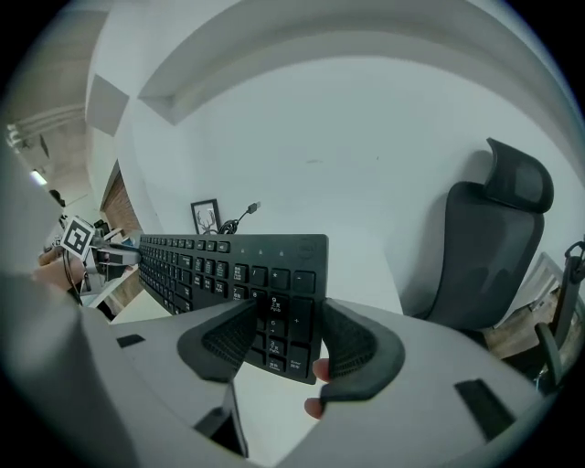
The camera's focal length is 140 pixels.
Question: Of point [274, 218] and point [371, 302], which lies nearer to the camera?
Answer: point [371, 302]

Question: Estimate the extra distance from the camera to point [347, 295] compared with point [270, 249]. I need it in centimeters. Number only.
Answer: 18.5

Question: So how far is point [251, 154] from point [274, 218]? I need it in centimeters. Number only.
Answer: 22.7

Question: how far is point [371, 302] from point [195, 141] in real life
I need it in centimeters. Number only.
Answer: 77.8

